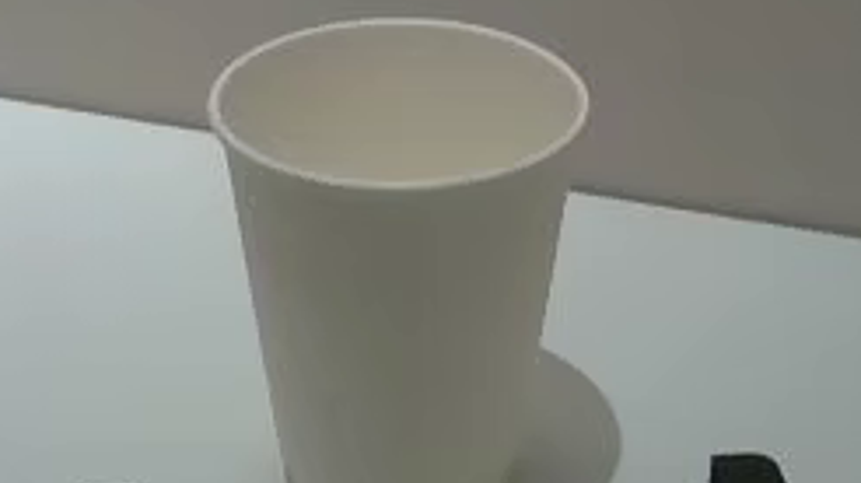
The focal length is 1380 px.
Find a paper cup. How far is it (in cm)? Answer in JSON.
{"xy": [397, 145], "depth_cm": 36.1}
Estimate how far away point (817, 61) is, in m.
0.451
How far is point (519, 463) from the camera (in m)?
0.375
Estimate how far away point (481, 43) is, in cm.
34.9
